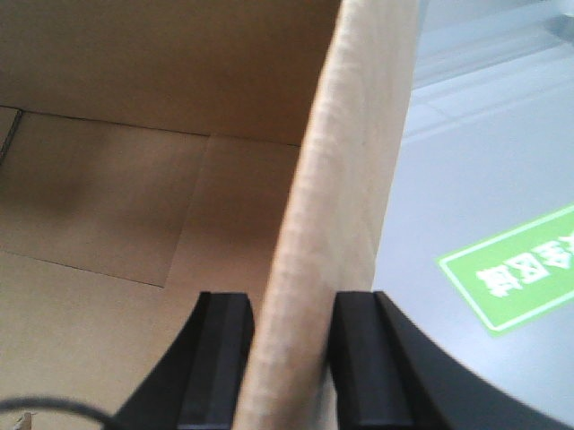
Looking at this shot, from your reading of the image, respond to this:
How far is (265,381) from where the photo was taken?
0.078 meters

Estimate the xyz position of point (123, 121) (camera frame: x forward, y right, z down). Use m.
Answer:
(0.388, -0.143, -0.070)

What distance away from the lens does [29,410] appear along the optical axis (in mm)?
309

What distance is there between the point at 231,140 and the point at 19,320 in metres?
0.218

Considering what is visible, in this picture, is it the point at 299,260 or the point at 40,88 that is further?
the point at 40,88

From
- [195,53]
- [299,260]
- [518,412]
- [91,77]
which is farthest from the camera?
[91,77]

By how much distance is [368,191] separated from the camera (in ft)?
0.509

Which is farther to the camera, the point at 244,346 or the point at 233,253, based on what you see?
the point at 233,253

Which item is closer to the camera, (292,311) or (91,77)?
(292,311)

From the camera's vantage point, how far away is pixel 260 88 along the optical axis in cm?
28.1

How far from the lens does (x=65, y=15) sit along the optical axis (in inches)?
9.87

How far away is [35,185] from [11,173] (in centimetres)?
3.2

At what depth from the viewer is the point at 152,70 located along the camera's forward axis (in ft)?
0.961

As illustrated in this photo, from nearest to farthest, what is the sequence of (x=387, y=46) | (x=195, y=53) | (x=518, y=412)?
(x=518, y=412) → (x=387, y=46) → (x=195, y=53)

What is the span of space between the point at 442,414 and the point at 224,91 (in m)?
0.266

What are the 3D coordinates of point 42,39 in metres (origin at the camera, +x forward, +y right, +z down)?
(0.278, -0.153, -0.102)

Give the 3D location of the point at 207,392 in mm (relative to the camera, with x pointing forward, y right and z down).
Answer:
(75, -13, 33)

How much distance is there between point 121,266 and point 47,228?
0.080 m

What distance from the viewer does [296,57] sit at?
23.4cm

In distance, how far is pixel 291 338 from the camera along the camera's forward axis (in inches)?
3.20

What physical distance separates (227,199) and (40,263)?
163 mm

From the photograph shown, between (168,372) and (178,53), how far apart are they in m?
0.222

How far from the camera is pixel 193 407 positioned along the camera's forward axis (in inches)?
2.85
